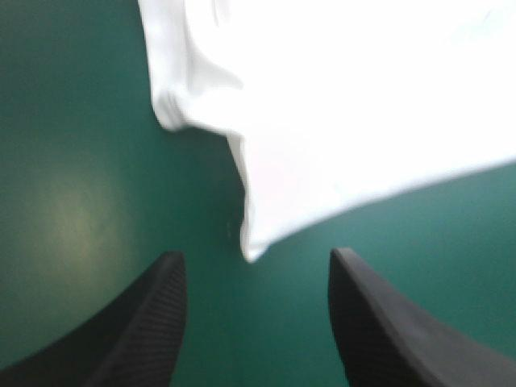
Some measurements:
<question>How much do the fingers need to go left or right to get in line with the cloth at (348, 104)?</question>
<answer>Right: 5.0 centimetres.</answer>
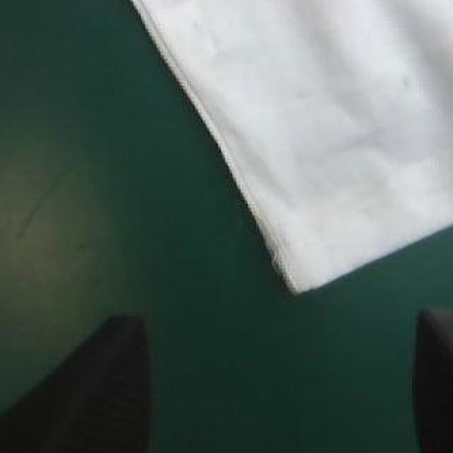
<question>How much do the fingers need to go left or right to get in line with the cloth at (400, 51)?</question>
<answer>Right: 3.8 centimetres.</answer>
